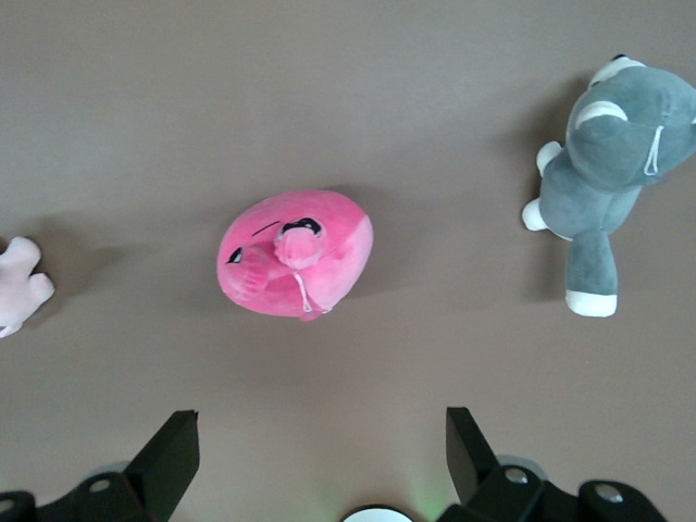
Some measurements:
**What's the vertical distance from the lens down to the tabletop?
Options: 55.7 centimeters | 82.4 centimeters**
55.7 centimeters

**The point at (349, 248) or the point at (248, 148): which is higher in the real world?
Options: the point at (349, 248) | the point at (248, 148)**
the point at (349, 248)

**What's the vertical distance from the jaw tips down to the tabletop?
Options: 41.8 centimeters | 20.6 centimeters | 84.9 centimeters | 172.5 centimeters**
41.8 centimeters

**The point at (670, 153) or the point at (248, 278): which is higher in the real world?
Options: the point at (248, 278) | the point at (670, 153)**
the point at (248, 278)

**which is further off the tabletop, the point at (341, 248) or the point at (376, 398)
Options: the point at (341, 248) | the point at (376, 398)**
the point at (341, 248)

